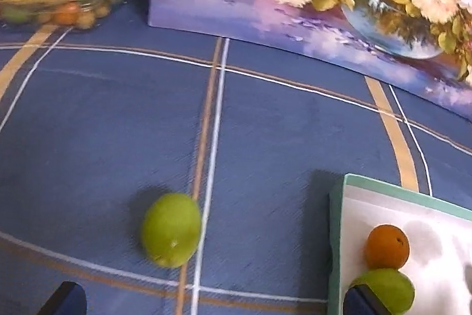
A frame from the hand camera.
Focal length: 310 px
Q1. Is the width of the green fruit at (171, 226) under 0.02 m?
A) Yes
B) No
A1. B) No

Q2. left or right: which way does the green fruit at (171, 226) go to reach the white tray at (455, 244)?
A) right
B) left
A2. A) right

